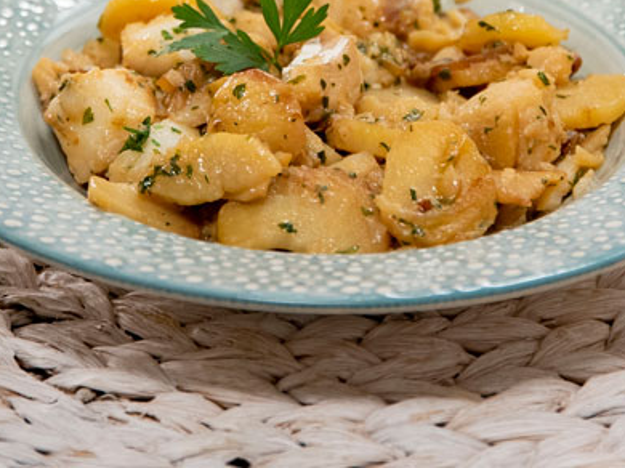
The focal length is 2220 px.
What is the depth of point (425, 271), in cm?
57.4
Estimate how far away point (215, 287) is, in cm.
56.4
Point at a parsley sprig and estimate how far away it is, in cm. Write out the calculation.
Pixel: (241, 42)
Endpoints: (162, 52), (327, 5)
Apparent size = sqrt((327 - 162)^2 + (52 - 5)^2) = 172 px
Actual size: about 5.1 cm
Depth = focal length * actual size / apparent size = 2220 * 5.1 / 172 = 65.8 cm
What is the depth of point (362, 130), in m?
0.644
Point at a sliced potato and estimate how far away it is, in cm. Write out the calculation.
Pixel: (306, 217)
Endpoints: (217, 220), (375, 213)
Apparent size = sqrt((375 - 217)^2 + (220 - 213)^2) = 158 px
Actual size: about 4.4 cm
Depth = focal length * actual size / apparent size = 2220 * 4.4 / 158 = 61.8 cm
